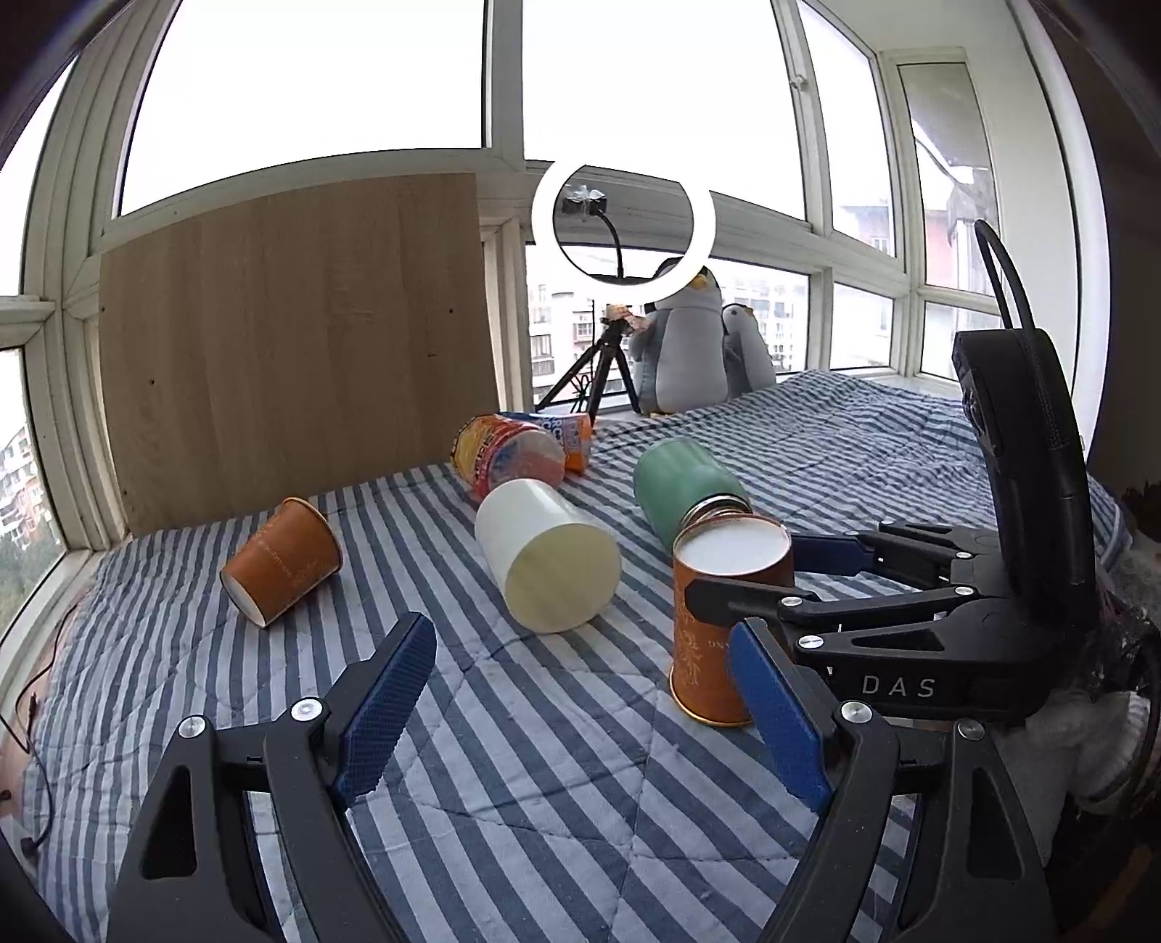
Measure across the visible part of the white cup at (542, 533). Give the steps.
Actual size ≈ 10.4 cm
Opposite edges: (516, 479), (584, 622)
Size in pixels = sqrt((584 - 516)^2 + (622 - 479)^2) = 158 px
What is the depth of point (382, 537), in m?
0.368
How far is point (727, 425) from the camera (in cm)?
64.2
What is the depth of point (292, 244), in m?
0.383
